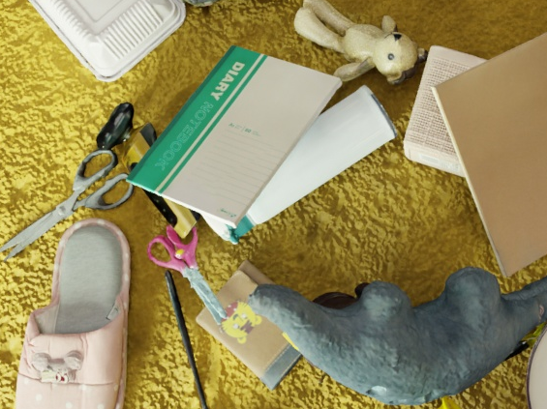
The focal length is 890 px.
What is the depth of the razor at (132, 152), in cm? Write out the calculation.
Edges: (107, 120), (199, 218)
Actual size parallel to the image plane: about 14.9 cm
Size in the image = sqrt((199 - 107)^2 + (218 - 120)^2) = 134 px
Depth = focal length * actual size / size in the image = 890 * 14.9 / 134 = 99.0 cm
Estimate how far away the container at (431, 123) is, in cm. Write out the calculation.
Edges: (451, 49), (431, 167)
Actual size parallel to the image plane: about 12.7 cm
Size in the image = sqrt((451 - 431)^2 + (167 - 49)^2) = 120 px
Depth = focal length * actual size / size in the image = 890 * 12.7 / 120 = 94.2 cm
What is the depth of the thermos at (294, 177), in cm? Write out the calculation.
Edges: (208, 225), (384, 108)
Actual size parallel to the image plane: about 22.8 cm
Size in the image = sqrt((384 - 208)^2 + (225 - 108)^2) = 211 px
Depth = focal length * actual size / size in the image = 890 * 22.8 / 211 = 96.2 cm
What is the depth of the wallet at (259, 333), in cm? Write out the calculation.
Edges: (215, 290), (296, 364)
Actual size parallel to the image plane: about 11.6 cm
Size in the image = sqrt((296 - 215)^2 + (364 - 290)^2) = 110 px
Depth = focal length * actual size / size in the image = 890 * 11.6 / 110 = 93.9 cm
